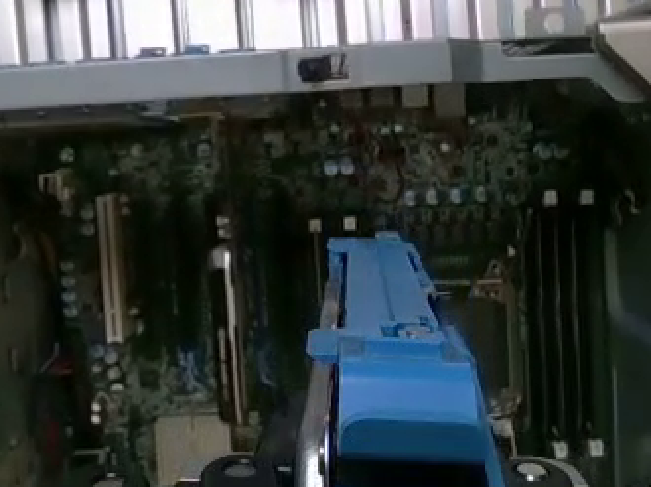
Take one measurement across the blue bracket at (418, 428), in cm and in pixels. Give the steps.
True size ≈ 2.1 cm
Edge pixels: (335, 436), (488, 423)
Size in pixels = √((488 − 335)² + (436 − 423)²) = 154 px
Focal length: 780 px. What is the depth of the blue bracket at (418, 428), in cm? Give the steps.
Depth = focal length × true size / size in pixels = 780 × 2.1 / 154 = 10.6 cm
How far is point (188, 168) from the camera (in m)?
0.463
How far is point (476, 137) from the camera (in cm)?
45.9
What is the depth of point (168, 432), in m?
0.468
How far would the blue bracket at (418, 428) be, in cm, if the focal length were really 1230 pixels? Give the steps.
Depth = focal length × true size / size in pixels = 1230 × 2.1 / 154 = 16.8 cm
